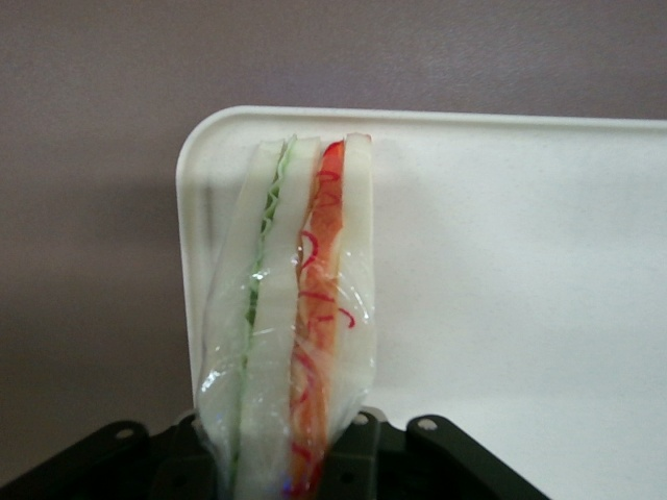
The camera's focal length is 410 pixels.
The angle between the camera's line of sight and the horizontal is 75 deg.
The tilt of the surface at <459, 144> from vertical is 88 deg.
